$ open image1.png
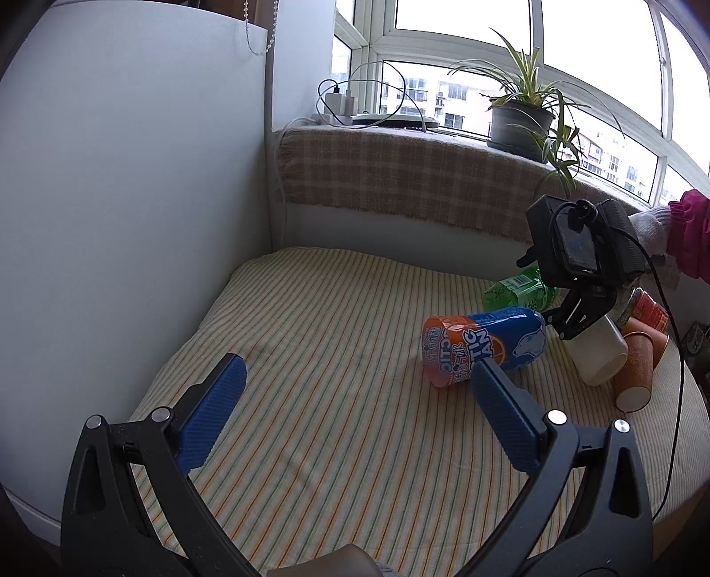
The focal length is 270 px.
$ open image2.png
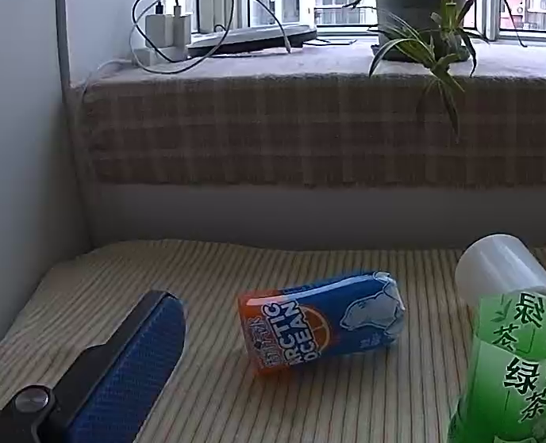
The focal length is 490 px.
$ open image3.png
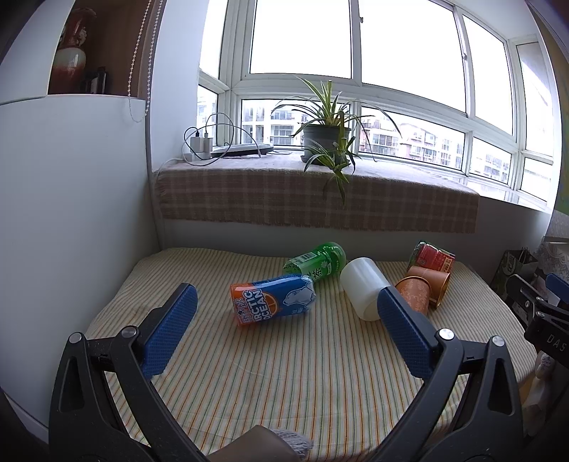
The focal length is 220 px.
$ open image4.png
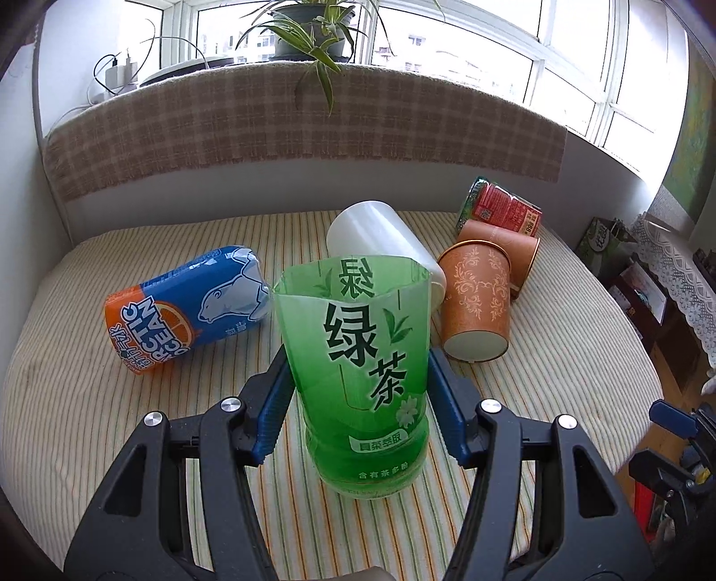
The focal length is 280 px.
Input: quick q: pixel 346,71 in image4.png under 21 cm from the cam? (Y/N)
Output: N
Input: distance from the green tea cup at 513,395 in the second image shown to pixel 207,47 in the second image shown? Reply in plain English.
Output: The distance from the green tea cup at 513,395 in the second image shown to pixel 207,47 in the second image shown is 74.5 cm.
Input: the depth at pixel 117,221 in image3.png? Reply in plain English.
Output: Seen from the camera, pixel 117,221 in image3.png lies at a depth of 38.5 cm.
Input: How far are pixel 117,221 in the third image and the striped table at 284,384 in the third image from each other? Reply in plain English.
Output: The direct distance between pixel 117,221 in the third image and the striped table at 284,384 in the third image works out to 45.8 cm.
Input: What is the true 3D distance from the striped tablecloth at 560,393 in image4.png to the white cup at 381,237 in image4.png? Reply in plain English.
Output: The distance of the striped tablecloth at 560,393 in image4.png from the white cup at 381,237 in image4.png is about 22.1 cm.
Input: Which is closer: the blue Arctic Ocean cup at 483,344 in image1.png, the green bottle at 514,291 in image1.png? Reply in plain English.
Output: Between the blue Arctic Ocean cup at 483,344 in image1.png and the green bottle at 514,291 in image1.png, the one closer to the camera is the blue Arctic Ocean cup.
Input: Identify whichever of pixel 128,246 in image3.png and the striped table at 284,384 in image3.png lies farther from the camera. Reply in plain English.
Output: Measured from the camera, the farther of pixel 128,246 in image3.png and the striped table at 284,384 in image3.png is pixel 128,246 in image3.png.
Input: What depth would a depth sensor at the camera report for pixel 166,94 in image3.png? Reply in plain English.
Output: Relative to the camera, pixel 166,94 in image3.png sits at a depth of 48.8 cm.
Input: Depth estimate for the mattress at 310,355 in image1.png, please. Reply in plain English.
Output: The camera depth at the mattress at 310,355 in image1.png is 26.5 cm.
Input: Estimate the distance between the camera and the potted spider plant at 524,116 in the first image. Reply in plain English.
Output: The distance from the camera to the potted spider plant at 524,116 in the first image is 38.1 cm.
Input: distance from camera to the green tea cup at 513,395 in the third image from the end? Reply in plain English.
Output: Relative to the camera, the green tea cup at 513,395 in the third image from the end sits at a depth of 20.9 cm.
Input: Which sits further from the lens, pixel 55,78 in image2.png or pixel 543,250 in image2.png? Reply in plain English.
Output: Between pixel 543,250 in image2.png and pixel 55,78 in image2.png, the object deeper in the scene is pixel 55,78 in image2.png.
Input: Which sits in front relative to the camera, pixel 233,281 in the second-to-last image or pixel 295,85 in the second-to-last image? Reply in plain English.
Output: Of pixel 233,281 in the second-to-last image and pixel 295,85 in the second-to-last image, the camera is closer to pixel 233,281 in the second-to-last image.
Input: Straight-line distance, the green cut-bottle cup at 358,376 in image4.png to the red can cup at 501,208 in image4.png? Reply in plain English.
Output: The direct distance between the green cut-bottle cup at 358,376 in image4.png and the red can cup at 501,208 in image4.png works out to 28.7 cm.
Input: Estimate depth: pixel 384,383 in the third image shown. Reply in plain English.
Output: The estimated depth of pixel 384,383 in the third image shown from the camera is 21.0 cm.
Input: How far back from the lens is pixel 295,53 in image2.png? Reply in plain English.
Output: Pixel 295,53 in image2.png appears at a camera distance of 75.3 cm.
